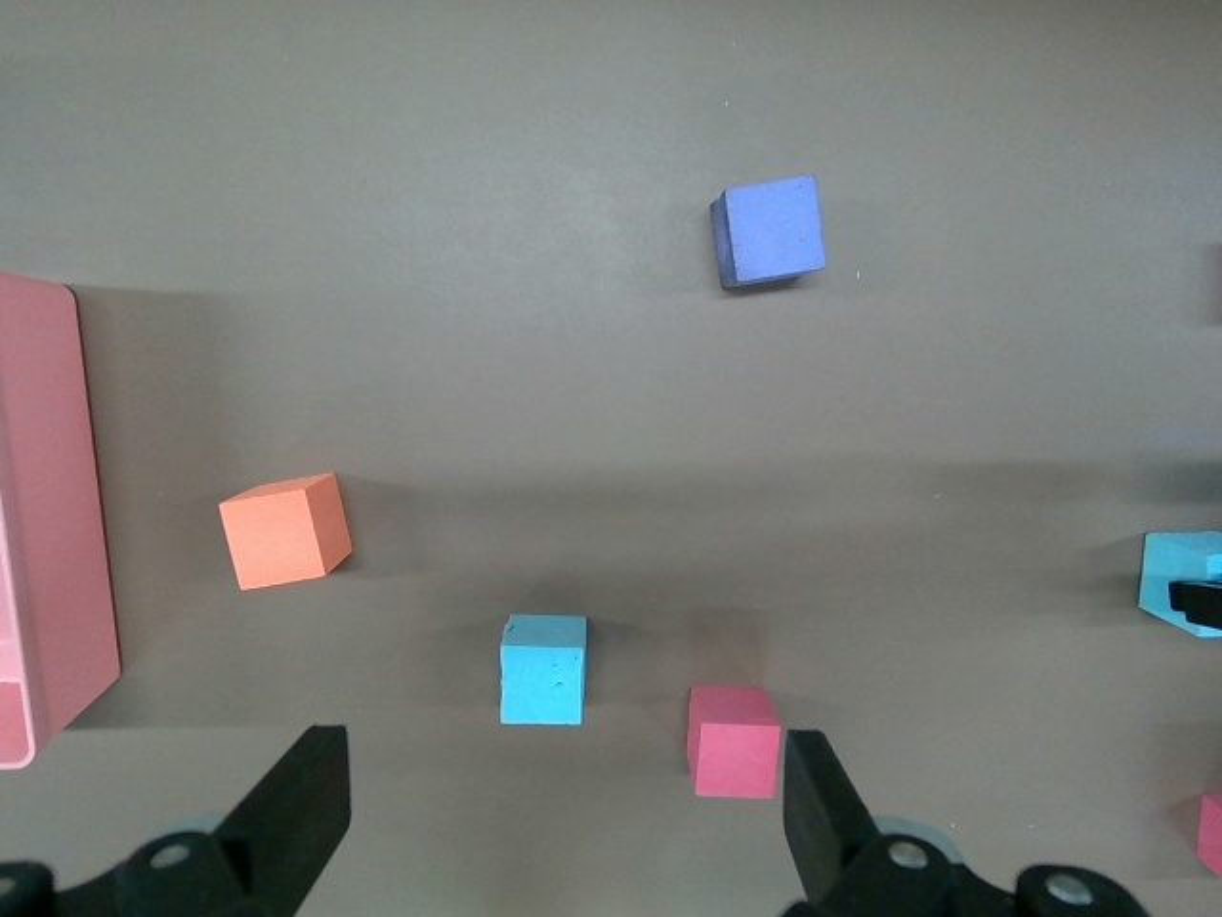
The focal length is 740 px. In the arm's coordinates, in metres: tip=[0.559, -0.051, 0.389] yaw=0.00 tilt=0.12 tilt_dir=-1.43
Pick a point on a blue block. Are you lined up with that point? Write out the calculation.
Blue block: pixel (541, 644)
Spot straight below the gripper: (594, 444)
Offset right in the image ≈ -0.040 m
Offset up in the image ≈ -0.129 m
Image right, in the arm's axes = (cos(yaw), sin(yaw)) = (cos(0.00), sin(0.00)) = (1.000, 0.000)
Image up, in the arm's axes = (-sin(yaw), cos(yaw)) = (0.000, 1.000)
Move = offset right · image right + offset up · image up = -0.040 · (1.000, 0.000) + (-0.129) · (0.000, 1.000) = (-0.040, -0.129) m
Goal = tip + move = (0.559, -0.051) + (-0.040, -0.129) = (0.519, -0.180) m
Length of the move = √((-0.040)² + (-0.129)²) = 0.135 m
Lined up (within 0.02 m)? 0.135 ≥ 0.02, so no
